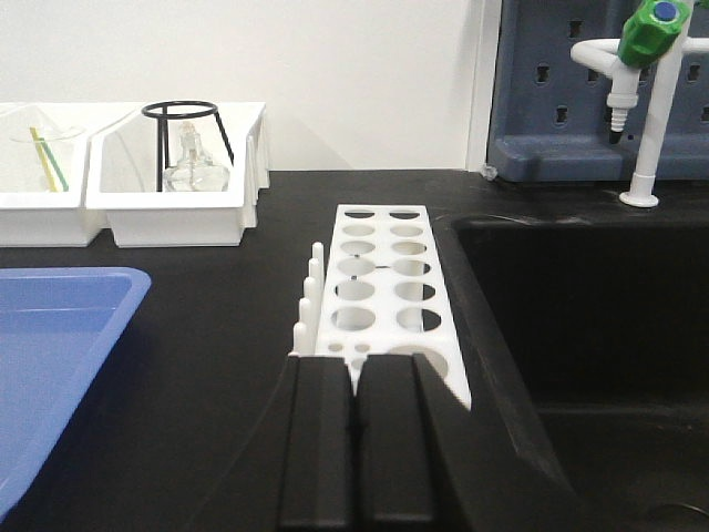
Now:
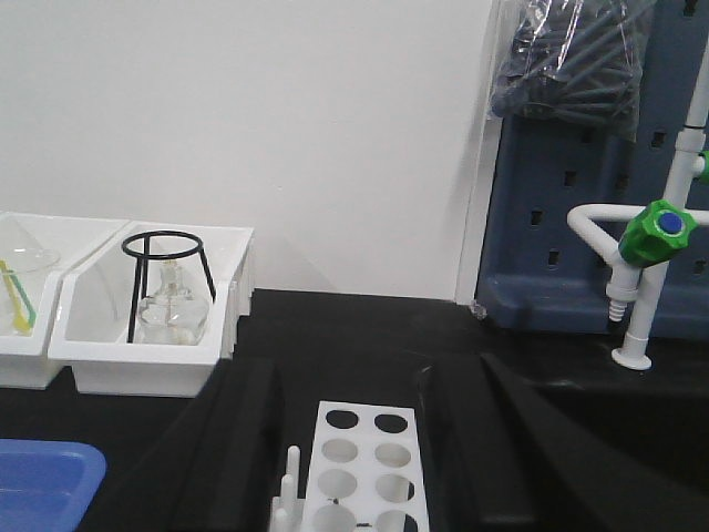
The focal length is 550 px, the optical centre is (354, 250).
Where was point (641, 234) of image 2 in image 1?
[638, 26]
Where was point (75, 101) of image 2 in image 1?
out of view
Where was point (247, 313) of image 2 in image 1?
[266, 186]
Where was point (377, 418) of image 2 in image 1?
[391, 212]
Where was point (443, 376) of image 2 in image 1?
on the gripper
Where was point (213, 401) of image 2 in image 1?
on the gripper
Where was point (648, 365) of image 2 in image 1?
[655, 202]
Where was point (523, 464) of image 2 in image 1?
on the gripper
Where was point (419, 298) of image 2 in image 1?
[431, 169]
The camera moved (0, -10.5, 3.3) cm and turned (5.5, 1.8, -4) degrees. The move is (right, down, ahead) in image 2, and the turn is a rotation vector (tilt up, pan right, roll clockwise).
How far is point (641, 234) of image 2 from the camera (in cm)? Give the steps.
Match in image 1: (638, 26)
Lens distortion: small
With the camera's turn undone = (638, 26) rotated by (-5.5, -1.8, 4) degrees = (620, 107)
Parallax in y = 107 - 234 = -127 px
Pixels from centre = 107 - 250 = -143 px
Depth = (focal length * move down - pixels from centre * move ahead) / parallax = (550 * (-10.5) - (-143) * 3.3) / (-127) = (-5775 - (-471.9)) / (-127) = -5303.1 / (-127) = 41.8 cm
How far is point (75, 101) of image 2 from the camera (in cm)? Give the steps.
Match in image 1: out of view, so can't triangulate
Depth ~ 71.0 cm
